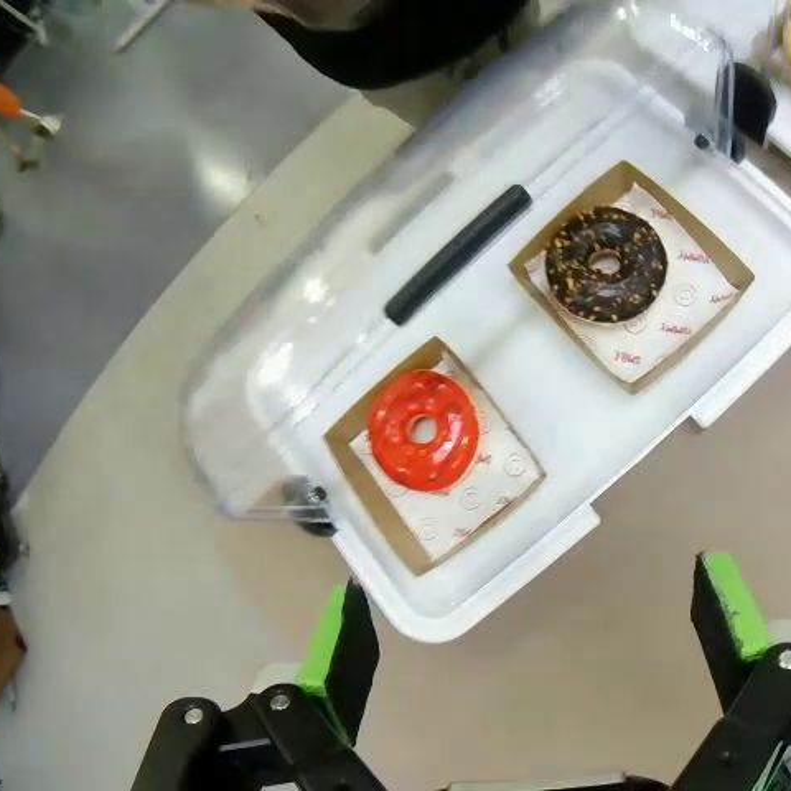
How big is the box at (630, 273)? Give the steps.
Actual size: about 14.6 cm
Opposite edges: (565, 208), (699, 342)
Apparent size = sqrt((699 - 565)^2 + (342 - 208)^2) = 190 px
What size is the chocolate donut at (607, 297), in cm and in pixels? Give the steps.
Actual size: about 9.1 cm
Opposite edges: (546, 264), (666, 264)
Apparent size = 666 - 546 = 120 px
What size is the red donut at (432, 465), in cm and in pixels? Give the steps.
Actual size: about 9.3 cm
Opposite edges: (423, 369), (423, 490)
Apparent size = 490 - 369 = 121 px
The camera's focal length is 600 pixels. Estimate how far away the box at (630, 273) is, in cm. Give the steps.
Depth = focal length * actual size / apparent size = 600 * 14.6 / 190 = 46.1 cm
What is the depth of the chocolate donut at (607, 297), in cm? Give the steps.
Depth = focal length * actual size / apparent size = 600 * 9.1 / 120 = 45.5 cm
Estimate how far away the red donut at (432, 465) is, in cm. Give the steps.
Depth = focal length * actual size / apparent size = 600 * 9.3 / 121 = 46.1 cm
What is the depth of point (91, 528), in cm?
171.4
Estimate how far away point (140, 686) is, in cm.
157.2
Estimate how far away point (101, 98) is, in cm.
216.1
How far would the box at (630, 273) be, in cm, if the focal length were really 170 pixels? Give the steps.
Depth = focal length * actual size / apparent size = 170 * 14.6 / 190 = 13.1 cm
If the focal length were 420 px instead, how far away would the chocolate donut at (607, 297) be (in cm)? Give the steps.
Depth = focal length * actual size / apparent size = 420 * 9.1 / 120 = 31.9 cm
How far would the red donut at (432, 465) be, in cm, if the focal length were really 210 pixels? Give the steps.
Depth = focal length * actual size / apparent size = 210 * 9.3 / 121 = 16.1 cm
